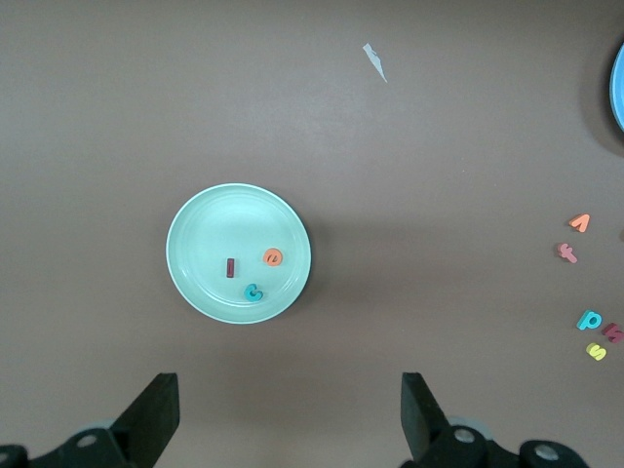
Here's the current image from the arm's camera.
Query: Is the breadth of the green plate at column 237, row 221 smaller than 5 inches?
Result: no
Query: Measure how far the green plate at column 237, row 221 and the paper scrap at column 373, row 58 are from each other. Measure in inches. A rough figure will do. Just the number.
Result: 11
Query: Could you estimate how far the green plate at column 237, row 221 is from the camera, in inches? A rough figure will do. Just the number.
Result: 21
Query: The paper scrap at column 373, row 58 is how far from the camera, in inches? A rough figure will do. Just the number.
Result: 19
